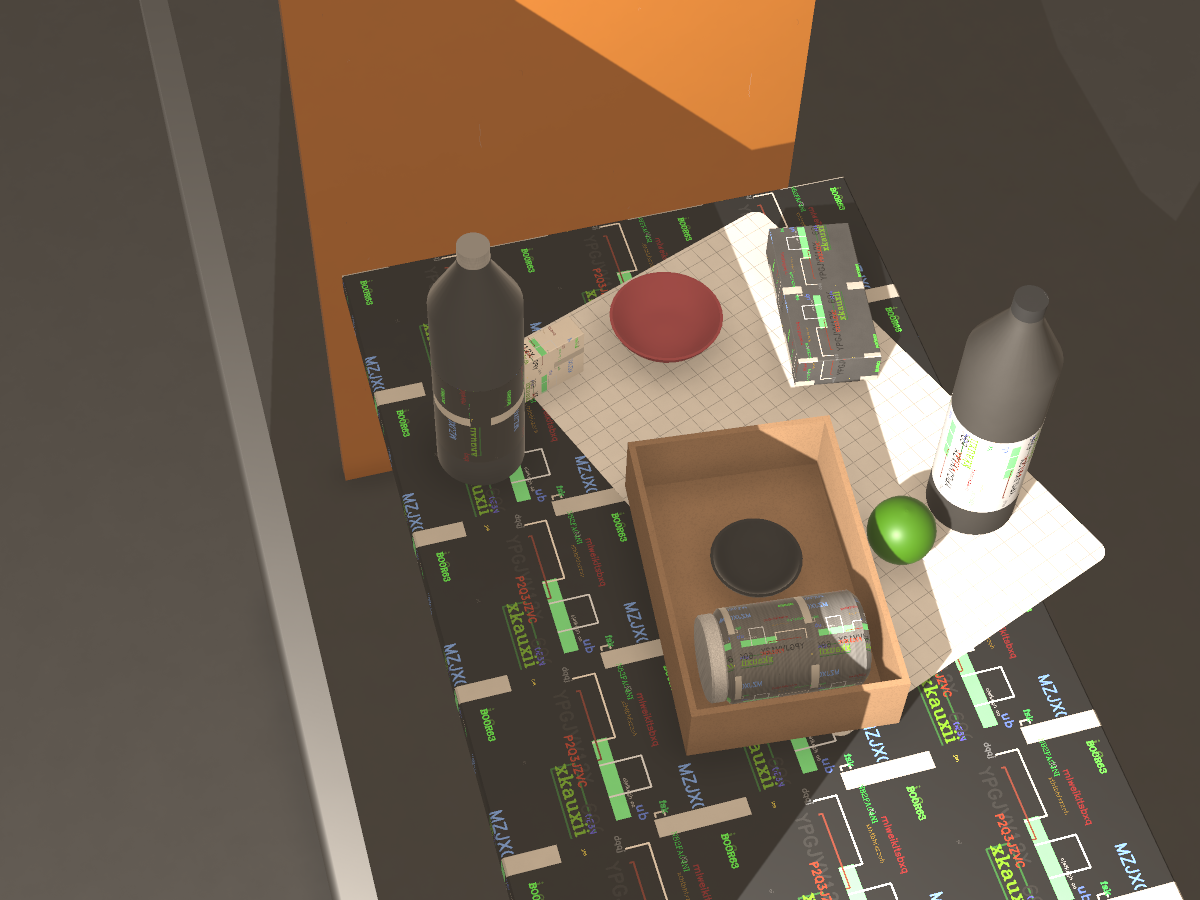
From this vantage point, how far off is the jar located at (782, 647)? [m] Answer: 1.83 meters
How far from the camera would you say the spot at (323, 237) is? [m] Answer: 2.37 meters
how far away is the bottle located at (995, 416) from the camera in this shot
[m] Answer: 1.85 meters
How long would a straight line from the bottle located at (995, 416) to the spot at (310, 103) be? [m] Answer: 0.82 meters
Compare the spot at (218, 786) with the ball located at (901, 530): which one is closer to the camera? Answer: the ball located at (901, 530)
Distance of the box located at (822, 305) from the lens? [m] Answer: 2.12 meters
